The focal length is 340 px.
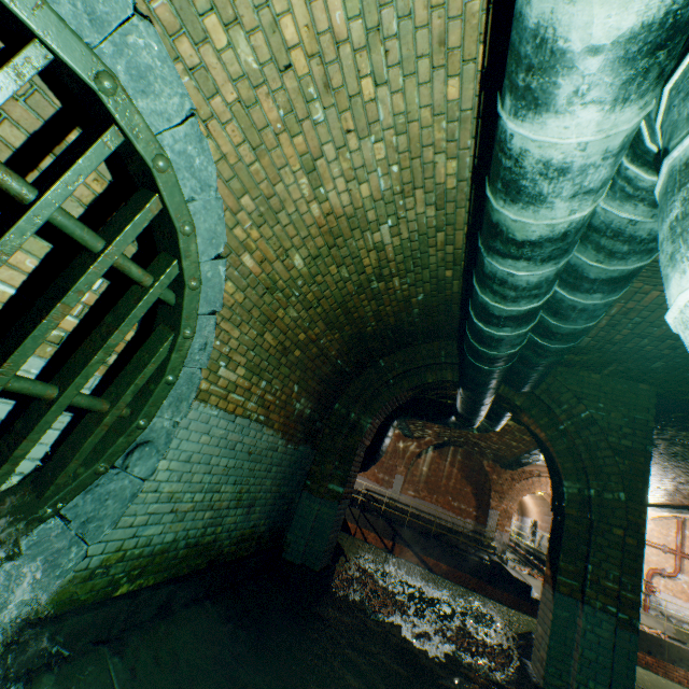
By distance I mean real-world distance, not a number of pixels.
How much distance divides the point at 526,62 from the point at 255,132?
1.65 metres

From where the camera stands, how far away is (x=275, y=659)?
12.1 ft

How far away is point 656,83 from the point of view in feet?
4.31

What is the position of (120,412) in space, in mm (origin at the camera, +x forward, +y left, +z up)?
(2020, 1316, -401)

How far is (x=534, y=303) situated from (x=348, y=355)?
124 inches

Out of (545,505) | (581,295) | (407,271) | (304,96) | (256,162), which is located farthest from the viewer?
(545,505)

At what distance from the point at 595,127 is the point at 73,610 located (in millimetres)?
4206

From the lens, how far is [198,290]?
2020mm

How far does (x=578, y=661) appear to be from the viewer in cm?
421

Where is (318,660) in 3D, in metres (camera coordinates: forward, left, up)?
(3.99, 0.31, -3.66)

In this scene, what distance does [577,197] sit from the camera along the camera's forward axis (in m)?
1.75

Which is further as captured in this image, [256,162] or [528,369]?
[528,369]

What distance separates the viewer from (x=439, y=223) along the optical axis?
3.49 metres

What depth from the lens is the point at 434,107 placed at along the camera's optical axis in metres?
2.44

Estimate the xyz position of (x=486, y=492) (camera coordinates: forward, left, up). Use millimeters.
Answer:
(18203, -7480, -7822)

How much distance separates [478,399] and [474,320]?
2.64 m

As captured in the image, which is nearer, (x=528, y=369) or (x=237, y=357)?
(x=237, y=357)

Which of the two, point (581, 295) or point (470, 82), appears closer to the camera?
point (470, 82)

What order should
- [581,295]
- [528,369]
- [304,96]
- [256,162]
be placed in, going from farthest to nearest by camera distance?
[528,369] > [581,295] > [256,162] > [304,96]

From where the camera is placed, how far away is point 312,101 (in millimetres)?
2289

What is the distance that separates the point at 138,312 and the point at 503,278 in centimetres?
236

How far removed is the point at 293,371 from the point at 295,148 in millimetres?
2703

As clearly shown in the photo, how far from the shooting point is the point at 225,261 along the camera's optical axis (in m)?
2.50
